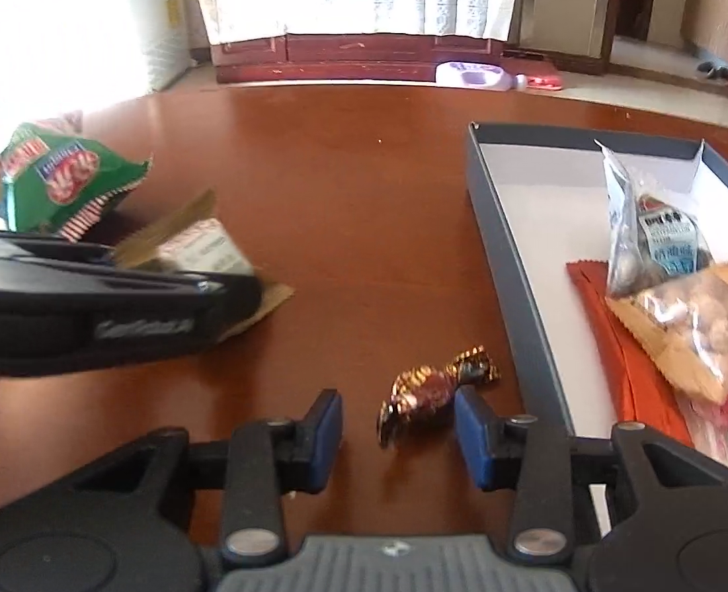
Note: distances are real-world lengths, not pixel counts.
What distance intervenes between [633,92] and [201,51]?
2000mm

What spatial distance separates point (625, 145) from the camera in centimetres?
25.4

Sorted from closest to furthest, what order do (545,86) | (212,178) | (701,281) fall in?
(701,281) < (212,178) < (545,86)

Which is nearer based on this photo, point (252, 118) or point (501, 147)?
point (501, 147)

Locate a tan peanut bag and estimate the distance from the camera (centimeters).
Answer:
(707, 325), 14.3 centimeters

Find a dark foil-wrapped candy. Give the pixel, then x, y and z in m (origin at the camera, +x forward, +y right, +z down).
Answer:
(429, 391), at (0.153, 0.021, 0.030)

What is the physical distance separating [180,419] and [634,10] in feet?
12.261

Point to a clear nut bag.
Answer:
(647, 231)

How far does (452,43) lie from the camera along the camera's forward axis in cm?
161.2

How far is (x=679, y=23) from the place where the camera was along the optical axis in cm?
257.7

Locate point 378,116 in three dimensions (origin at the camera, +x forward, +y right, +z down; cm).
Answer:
(37.4, 1.0, -14.4)

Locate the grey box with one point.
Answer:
(495,244)

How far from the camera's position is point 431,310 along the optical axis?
216 mm

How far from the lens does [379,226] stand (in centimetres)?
26.5

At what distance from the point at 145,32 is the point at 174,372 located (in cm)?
193.9

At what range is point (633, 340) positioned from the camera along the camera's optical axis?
0.167 meters

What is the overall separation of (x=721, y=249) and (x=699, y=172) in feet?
0.221

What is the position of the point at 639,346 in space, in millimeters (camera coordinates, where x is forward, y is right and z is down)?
(165, 104, 20)

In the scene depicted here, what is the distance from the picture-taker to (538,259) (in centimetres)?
22.3

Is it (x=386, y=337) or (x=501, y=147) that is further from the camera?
(x=501, y=147)

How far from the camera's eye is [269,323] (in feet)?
0.700
